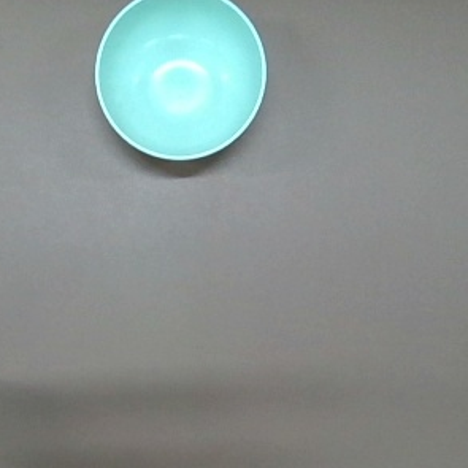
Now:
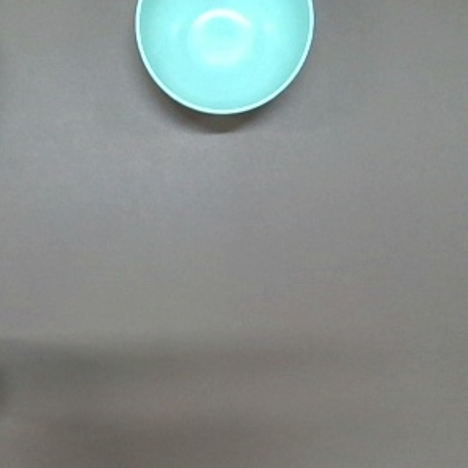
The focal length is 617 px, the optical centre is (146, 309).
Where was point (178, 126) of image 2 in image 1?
[140, 171]
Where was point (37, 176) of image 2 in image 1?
[3, 220]
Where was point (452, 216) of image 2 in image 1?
[409, 256]
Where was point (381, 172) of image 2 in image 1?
[338, 214]
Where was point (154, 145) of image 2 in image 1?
[117, 189]
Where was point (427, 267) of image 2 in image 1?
[386, 306]
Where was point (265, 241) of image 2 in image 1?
[227, 282]
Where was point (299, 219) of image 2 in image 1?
[259, 260]
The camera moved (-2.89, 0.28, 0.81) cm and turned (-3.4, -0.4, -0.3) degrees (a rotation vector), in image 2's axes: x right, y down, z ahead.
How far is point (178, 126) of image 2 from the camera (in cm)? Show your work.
Same point in image 1: (140, 171)
Lens distortion: small
Corrected for the turn = (140, 171) rotated by (3.4, 0.4, 0.3) degrees = (145, 132)
Shift in x = 145 − 178 = -33 px
Pixels from centre = 145 − 146 = -1 px
Depth = (focal length × move right − pixels from centre × move ahead) / shift = (617 × (-2.89) − (-1) × 0.81) / (-33) = (-1783.13 − (-0.81)) / (-33) = -1782.32 / (-33) = 54.0 cm
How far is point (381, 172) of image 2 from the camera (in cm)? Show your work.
Same point in image 1: (338, 214)
Lens distortion: small
Corrected for the turn = (338, 214) rotated by (3.4, 0.4, 0.3) degrees = (345, 177)
Shift in x = 345 − 381 = -36 px
Pixels from centre = 345 − 146 = 199 px
Depth = (focal length × move right − pixels from centre × move ahead) / shift = (617 × (-2.89) − 199 × 0.81) / (-36) = (-1783.13 − 161.19) / (-36) = -1944.32 / (-36) = 54.0 cm
